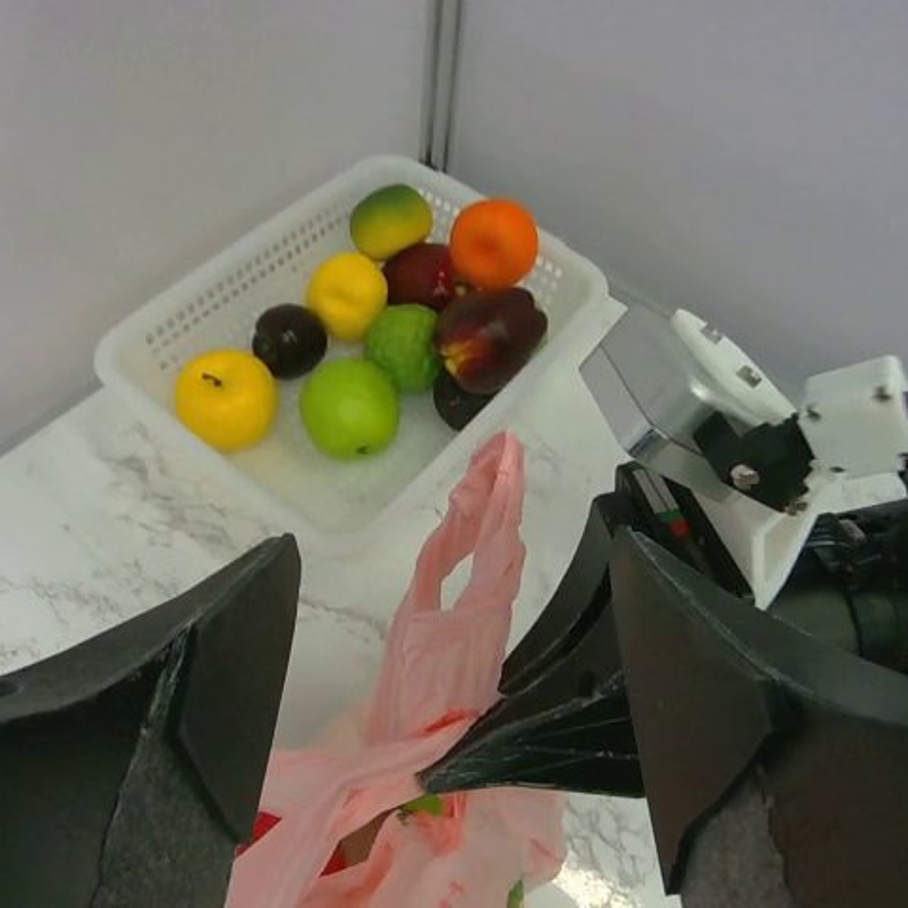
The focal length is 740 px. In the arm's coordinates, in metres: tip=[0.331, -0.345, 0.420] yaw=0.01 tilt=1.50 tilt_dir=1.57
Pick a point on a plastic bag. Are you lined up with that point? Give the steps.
Plastic bag: pixel (479, 846)
Going straight down, the gripper lands at: (410, 846)
Offset right in the picture ≈ 0.024 m
Offset up in the picture ≈ -0.027 m
Picture right, in the arm's axes = (cos(yaw), sin(yaw)) = (cos(0.01), sin(0.01)) = (1.000, 0.010)
Picture up, in the arm's axes = (-sin(yaw), cos(yaw)) = (-0.010, 1.000)
Move = offset right * picture right + offset up * picture up = 0.024 * (1.000, 0.010) + (-0.027) * (-0.010, 1.000) = (0.024, -0.027) m
Target = tip + move = (0.331, -0.345) + (0.024, -0.027) = (0.355, -0.372) m
Distance to move = sqrt(0.024^2 + (-0.027)^2) = 0.036 m
Lined up (within 0.02 m)? 0.036 >= 0.02, so no
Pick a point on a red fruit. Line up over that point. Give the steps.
Red fruit: pixel (492, 330)
Going straight down, the gripper lands at: (410, 846)
Offset right in the picture ≈ 0.047 m
Offset up in the picture ≈ 0.326 m
Picture right, in the arm's axes = (cos(yaw), sin(yaw)) = (cos(0.01), sin(0.01)) = (1.000, 0.010)
Picture up, in the arm's axes = (-sin(yaw), cos(yaw)) = (-0.010, 1.000)
Move = offset right * picture right + offset up * picture up = 0.047 * (1.000, 0.010) + 0.326 * (-0.010, 1.000) = (0.044, 0.326) m
Target = tip + move = (0.331, -0.345) + (0.044, 0.326) = (0.375, -0.019) m
Distance to move = sqrt(0.044^2 + 0.326^2) = 0.329 m
Lined up before the move (within 0.02 m)? 0.329 >= 0.02, so no
